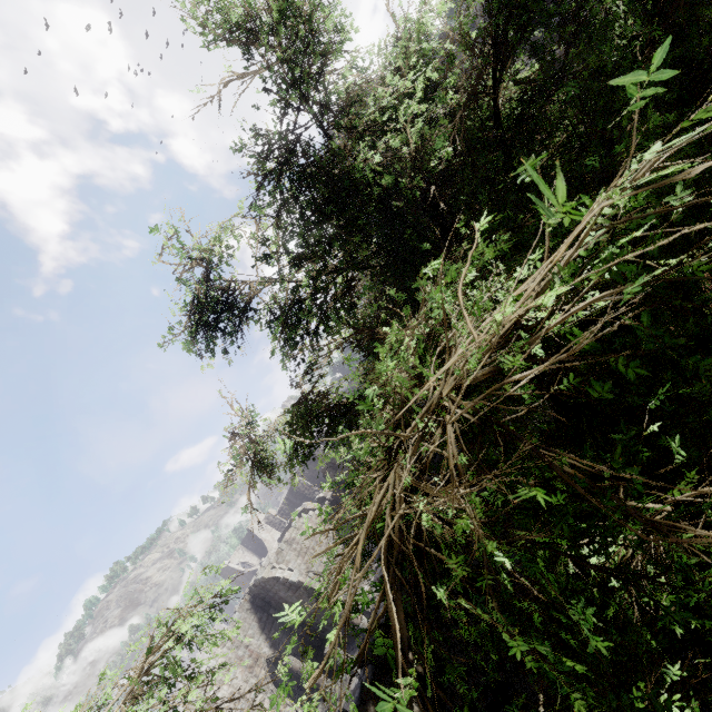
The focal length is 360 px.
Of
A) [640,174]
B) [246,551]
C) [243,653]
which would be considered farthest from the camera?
[246,551]

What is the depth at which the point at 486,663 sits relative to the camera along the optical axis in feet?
22.7

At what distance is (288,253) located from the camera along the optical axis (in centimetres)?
460

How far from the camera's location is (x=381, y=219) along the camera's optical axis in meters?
4.85

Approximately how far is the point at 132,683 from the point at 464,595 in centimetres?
681

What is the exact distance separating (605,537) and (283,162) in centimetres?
422

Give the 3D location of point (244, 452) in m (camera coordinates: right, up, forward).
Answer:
(-1.86, -1.60, 5.93)

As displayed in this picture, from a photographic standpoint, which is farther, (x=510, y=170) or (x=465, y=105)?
(x=510, y=170)

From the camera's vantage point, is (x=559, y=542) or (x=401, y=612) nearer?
(x=559, y=542)

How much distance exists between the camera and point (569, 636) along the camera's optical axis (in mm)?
958

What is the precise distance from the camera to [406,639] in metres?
1.26

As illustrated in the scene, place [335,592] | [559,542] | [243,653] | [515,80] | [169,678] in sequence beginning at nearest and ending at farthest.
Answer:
[559,542], [335,592], [169,678], [515,80], [243,653]

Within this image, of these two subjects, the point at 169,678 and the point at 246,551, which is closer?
the point at 169,678

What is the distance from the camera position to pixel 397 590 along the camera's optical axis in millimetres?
1300

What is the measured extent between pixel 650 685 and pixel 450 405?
6.25 feet

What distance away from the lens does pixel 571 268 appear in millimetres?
1198

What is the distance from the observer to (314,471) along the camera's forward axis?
131ft

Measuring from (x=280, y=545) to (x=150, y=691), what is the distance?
26870mm

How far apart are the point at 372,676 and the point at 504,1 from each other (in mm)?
9251

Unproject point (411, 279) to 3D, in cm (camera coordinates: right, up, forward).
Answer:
(82, 113, 529)

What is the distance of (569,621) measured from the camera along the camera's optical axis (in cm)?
238

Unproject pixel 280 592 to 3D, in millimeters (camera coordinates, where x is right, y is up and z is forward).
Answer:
(-4641, -14609, 22000)

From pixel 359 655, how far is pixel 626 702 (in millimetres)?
890
